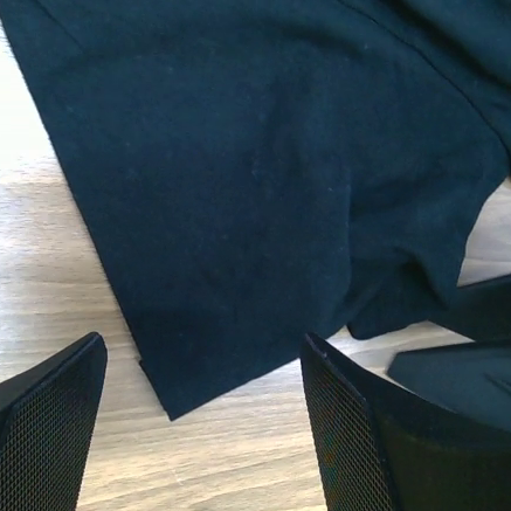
* **fingertip distance (the black cloth at pixel <282, 166>):** 0.082 m.
